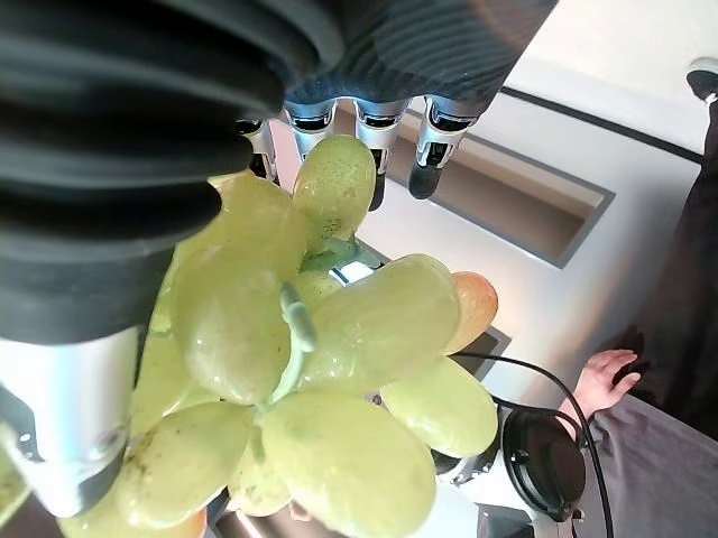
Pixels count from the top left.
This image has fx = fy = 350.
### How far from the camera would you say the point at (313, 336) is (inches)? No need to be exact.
3 inches

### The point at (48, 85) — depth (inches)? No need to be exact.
2 inches

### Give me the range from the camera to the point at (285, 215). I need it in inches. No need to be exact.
4 inches

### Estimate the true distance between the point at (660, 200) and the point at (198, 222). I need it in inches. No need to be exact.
50 inches

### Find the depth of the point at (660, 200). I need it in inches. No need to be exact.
38 inches

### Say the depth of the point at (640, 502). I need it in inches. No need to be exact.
26 inches

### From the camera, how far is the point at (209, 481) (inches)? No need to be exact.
4 inches

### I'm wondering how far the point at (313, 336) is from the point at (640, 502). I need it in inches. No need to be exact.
36 inches

